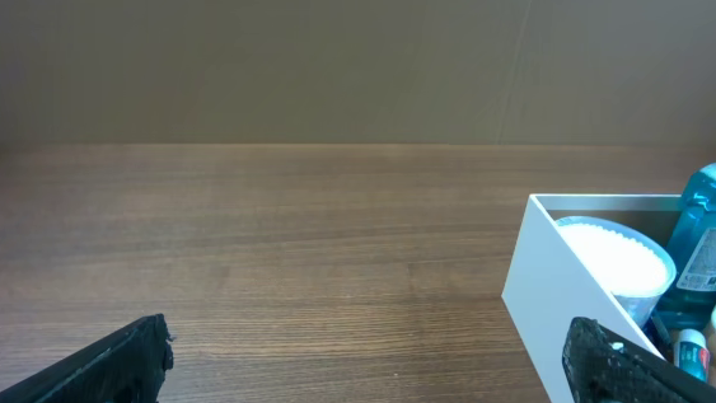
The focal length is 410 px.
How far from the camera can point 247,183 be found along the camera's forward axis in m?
0.506

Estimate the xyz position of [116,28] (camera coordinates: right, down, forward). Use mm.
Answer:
(-304, -218, 518)

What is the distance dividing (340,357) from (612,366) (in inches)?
9.51

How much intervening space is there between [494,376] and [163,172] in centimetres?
44.5

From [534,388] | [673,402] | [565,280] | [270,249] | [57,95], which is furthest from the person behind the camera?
[57,95]

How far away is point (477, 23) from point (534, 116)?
17.1 cm

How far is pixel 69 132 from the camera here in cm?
58.6

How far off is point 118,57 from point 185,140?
133 millimetres

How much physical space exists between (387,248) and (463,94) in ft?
0.980

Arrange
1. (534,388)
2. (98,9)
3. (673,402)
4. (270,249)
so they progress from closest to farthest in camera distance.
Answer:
(673,402)
(534,388)
(270,249)
(98,9)

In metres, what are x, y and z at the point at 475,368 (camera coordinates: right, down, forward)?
(0.083, 0.118, 0.292)

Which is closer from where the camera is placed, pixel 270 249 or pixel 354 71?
pixel 270 249

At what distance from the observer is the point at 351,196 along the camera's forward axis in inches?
19.28

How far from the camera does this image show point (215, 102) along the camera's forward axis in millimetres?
575

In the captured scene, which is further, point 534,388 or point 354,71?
point 354,71

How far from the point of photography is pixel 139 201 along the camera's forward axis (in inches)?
18.28

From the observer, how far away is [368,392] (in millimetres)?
274

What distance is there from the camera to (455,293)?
0.355 m

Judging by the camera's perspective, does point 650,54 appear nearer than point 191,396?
No

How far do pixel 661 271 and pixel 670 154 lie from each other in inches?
18.96

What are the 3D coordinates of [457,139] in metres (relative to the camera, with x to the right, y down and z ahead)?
(0.152, -0.096, 0.627)

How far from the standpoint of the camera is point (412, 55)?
555mm

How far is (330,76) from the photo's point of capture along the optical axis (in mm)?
565
